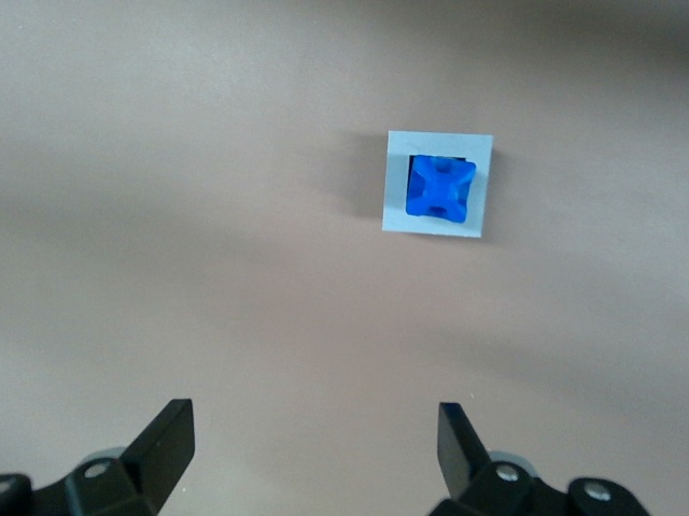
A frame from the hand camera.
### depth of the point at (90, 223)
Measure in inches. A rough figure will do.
20 inches.

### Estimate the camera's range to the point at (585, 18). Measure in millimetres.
390 millimetres.

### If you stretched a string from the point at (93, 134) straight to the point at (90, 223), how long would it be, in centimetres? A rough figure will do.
11 centimetres.

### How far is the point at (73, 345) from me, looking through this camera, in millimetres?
549 millimetres.

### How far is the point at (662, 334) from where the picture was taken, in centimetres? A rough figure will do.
44 centimetres.

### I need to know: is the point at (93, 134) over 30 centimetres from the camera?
Yes.

